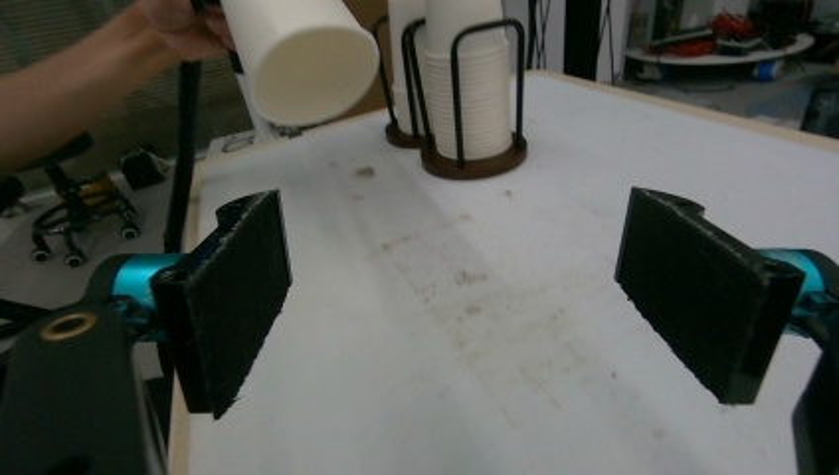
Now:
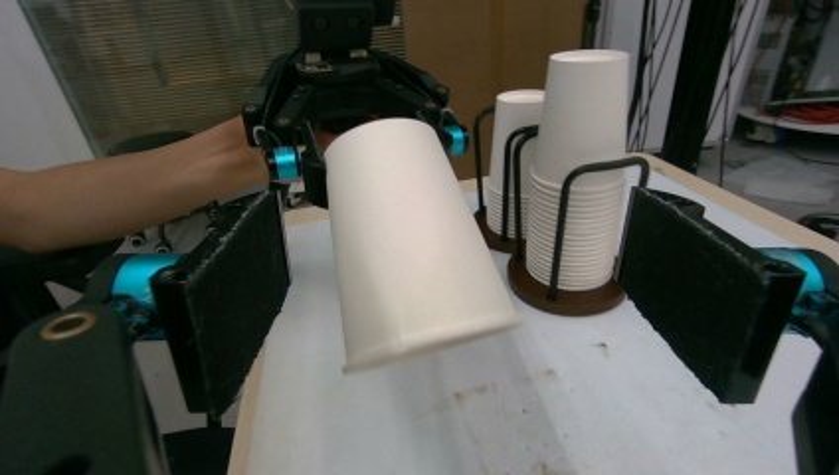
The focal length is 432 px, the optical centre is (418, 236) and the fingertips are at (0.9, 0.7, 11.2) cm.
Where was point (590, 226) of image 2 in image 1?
[482, 91]
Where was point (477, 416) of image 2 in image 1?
[404, 255]
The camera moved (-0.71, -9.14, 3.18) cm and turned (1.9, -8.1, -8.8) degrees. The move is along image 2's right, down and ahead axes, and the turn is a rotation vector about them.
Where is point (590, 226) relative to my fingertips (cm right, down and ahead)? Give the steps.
Match in image 1: (482, 91)
Lens distortion: small
Corrected for the turn = (482, 91) rotated by (-1.9, 8.1, 8.8) degrees = (566, 118)
Disparity in y = 118 − 226 = -108 px
Pixels from centre = 118 − 236 = -118 px
Depth = (focal length × move down − pixels from centre × move ahead) / disparity = (432 × (-9.14) − (-118) × 3.18) / (-108) = (-3948.48 − (-375.24)) / (-108) = -3573.24 / (-108) = 33.1 cm
Right of the camera = (x − centre x) × depth / focal length = (590 − 418) × 33.1 / 432 = 13.2 cm
Down from the camera = (y − centre y) × depth / focal length = (226 − 236) × 33.1 / 432 = -0.8 cm
Offset = (right, down, depth) − fingertips = (13.2, -0.8, 33.1) − (0.9, 0.7, 11.2) = (12.3, -1.5, 21.9) cm
Between the fingers? no
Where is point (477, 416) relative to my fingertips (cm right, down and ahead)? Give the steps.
Match in image 1: (404, 255)
Lens distortion: small
Corrected for the turn = (404, 255) rotated by (-1.9, 8.1, 8.8) degrees = (461, 272)
Disparity in y = 272 − 416 = -144 px
Pixels from centre = 272 − 236 = 36 px
Depth = (focal length × move down − pixels from centre × move ahead) / disparity = (432 × (-9.14) − 36 × 3.18) / (-144) = (-3948.48 − 114.48) / (-144) = -4062.96 / (-144) = 28.2 cm
Right of the camera = (x − centre x) × depth / focal length = (477 − 418) × 28.2 / 432 = 3.9 cm
Down from the camera = (y − centre y) × depth / focal length = (416 − 236) × 28.2 / 432 = 11.8 cm
Offset = (right, down, depth) − fingertips = (3.9, 11.8, 28.2) − (0.9, 0.7, 11.2) = (3.0, 11.1, 17.0) cm
Between the fingers? no
